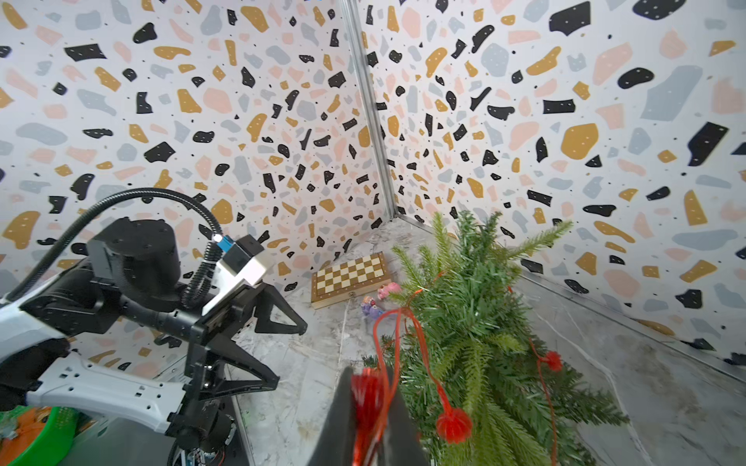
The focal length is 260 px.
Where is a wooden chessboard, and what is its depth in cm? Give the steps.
Pixel: (348, 279)
Edge pixels: (311, 291), (387, 266)
Size in pixels = √((387 - 311)² + (291 - 266)²) = 80 px
Real size ≈ 23.9 cm
Distance from the camera = focal length × real size / size in pixels = 260 × 23.9 / 80 = 77.7 cm
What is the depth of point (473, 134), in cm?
64.3
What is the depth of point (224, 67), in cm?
63.1
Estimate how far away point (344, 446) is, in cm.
6.2
